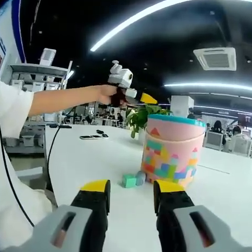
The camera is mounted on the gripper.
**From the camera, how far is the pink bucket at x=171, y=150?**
272mm, roughly.

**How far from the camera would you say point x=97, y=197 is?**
73mm from the camera.

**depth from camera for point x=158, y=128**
296mm from the camera.

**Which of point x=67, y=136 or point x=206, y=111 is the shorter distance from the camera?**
Point x=67, y=136, I think.

